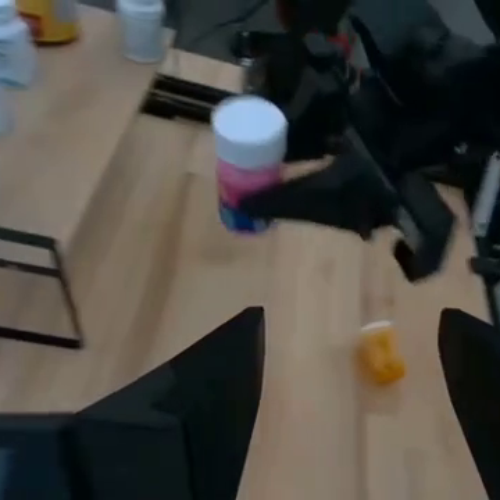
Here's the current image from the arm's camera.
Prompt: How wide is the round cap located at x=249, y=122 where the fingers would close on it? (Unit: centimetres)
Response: 3.8 cm or so.

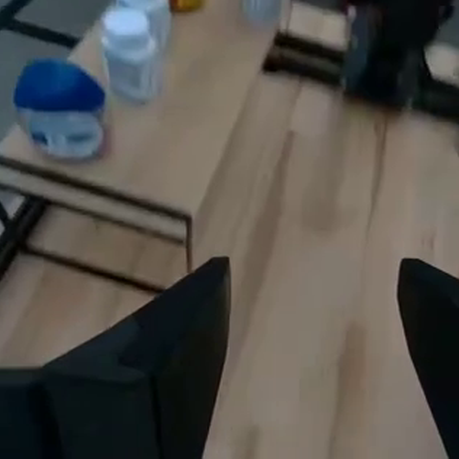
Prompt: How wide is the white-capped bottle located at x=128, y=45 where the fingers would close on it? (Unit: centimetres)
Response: 4.9 cm or so.

